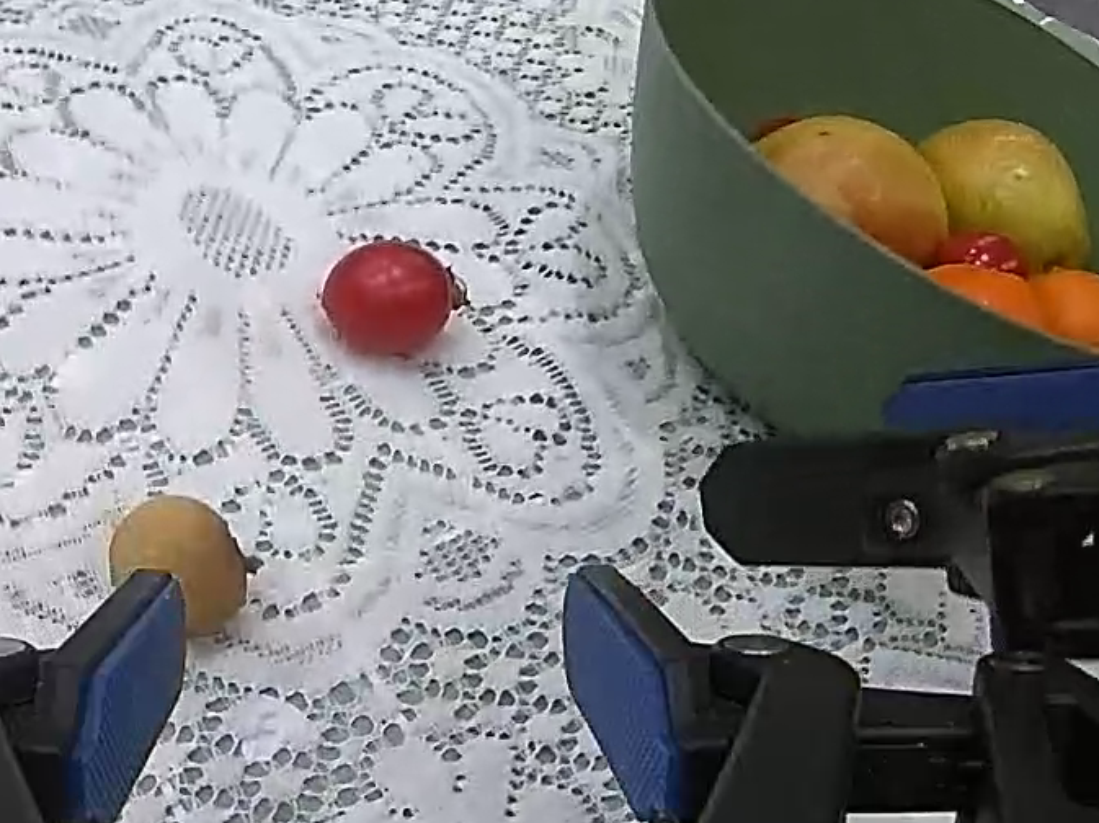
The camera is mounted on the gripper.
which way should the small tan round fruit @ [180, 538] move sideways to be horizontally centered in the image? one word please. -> Right.
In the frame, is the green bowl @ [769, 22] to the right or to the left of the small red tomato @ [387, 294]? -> Right.
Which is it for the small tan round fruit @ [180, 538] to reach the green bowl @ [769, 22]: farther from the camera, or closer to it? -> Farther.
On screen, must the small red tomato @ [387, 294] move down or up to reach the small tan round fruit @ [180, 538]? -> Down.
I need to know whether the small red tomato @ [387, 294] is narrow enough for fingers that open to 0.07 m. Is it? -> Yes.
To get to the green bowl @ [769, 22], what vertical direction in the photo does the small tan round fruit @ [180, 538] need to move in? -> Up.
